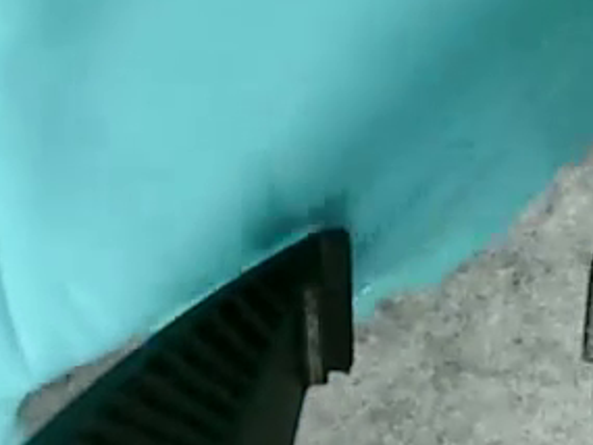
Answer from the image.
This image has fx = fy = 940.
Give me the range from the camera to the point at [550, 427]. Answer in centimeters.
16.1 cm
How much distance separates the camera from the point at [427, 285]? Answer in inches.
5.7 in
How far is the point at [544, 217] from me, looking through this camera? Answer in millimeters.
134 mm
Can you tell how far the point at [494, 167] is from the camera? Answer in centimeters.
13.6 cm
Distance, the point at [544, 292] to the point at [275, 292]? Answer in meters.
0.045 m
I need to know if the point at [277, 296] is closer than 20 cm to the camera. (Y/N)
Y
